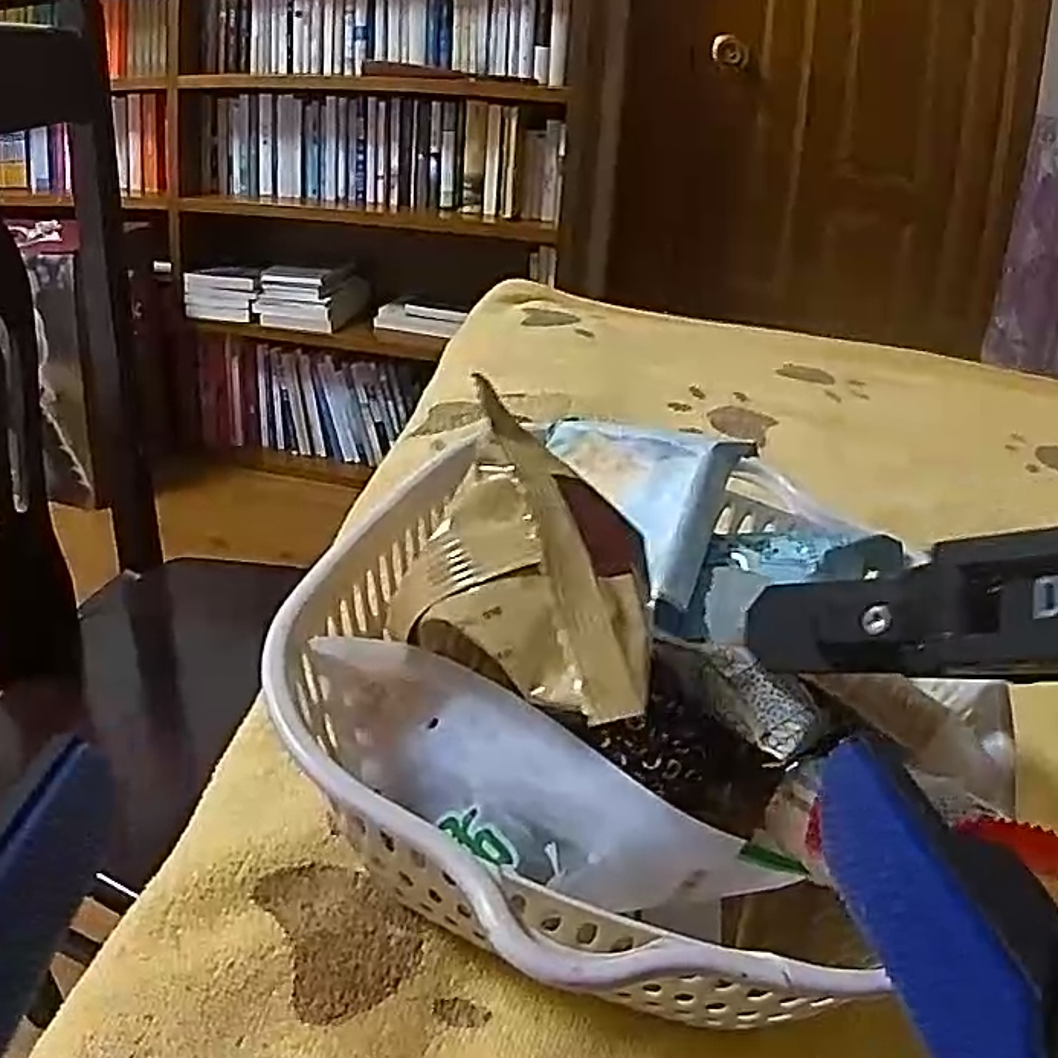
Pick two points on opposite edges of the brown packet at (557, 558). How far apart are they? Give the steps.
Actual span ≈ 4.3 cm
Edges: (443, 515), (648, 593)
Span in pixels = √((648 − 443)² + (593 − 515)²) = 219 px
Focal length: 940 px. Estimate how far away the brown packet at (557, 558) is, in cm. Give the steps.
Depth = focal length × actual span ÷ span in pixels = 940 × 4.3 ÷ 219 = 18.5 cm
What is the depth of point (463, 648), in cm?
17.7
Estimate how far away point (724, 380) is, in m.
0.529
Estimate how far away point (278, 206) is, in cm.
178.7
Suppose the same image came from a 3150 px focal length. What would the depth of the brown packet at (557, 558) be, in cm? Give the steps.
Depth = focal length × actual span ÷ span in pixels = 3150 × 4.3 ÷ 219 = 61.8 cm
